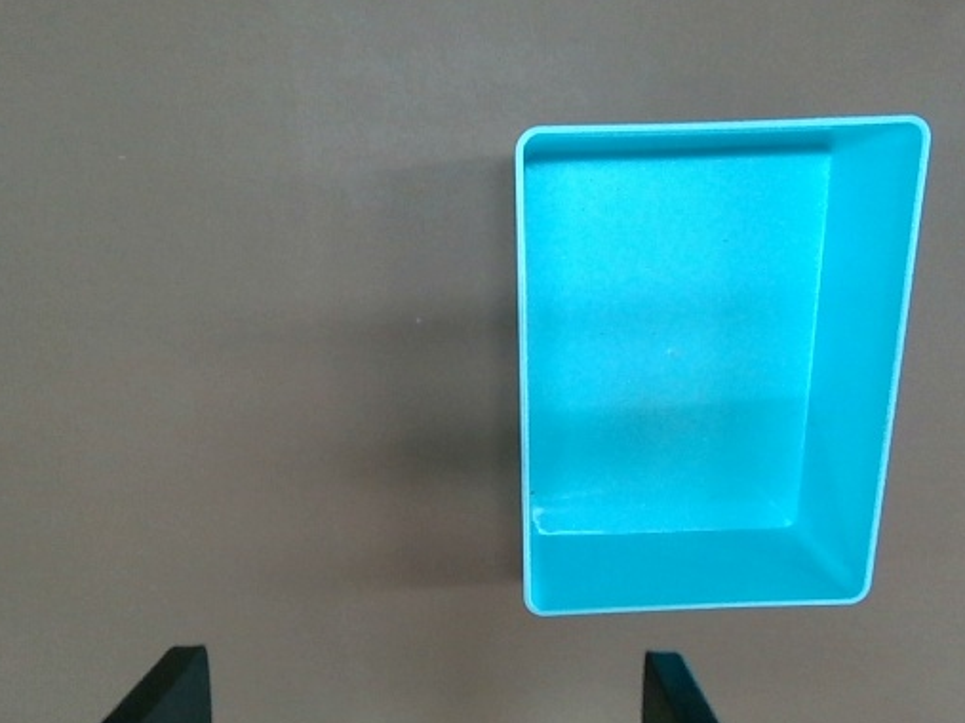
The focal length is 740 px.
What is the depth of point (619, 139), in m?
0.47
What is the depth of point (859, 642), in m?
0.64
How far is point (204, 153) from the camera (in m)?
0.52
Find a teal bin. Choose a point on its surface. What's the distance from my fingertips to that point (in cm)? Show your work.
Where the fingertips would meet: at (433, 670), depth ~ 16.4 cm
Teal bin: at (716, 271), depth ~ 54.1 cm
Forward = object depth - fingertip depth = 54.1 - 16.4 = 37.7 cm
Right of the fingertips ~ 18.3 cm
Down from the fingertips ~ -15.7 cm
Distance = sqrt(forward**2 + right**2 + down**2) = sqrt(37.7**2 + 18.3**2 + (-15.7)**2) = 44.8 cm
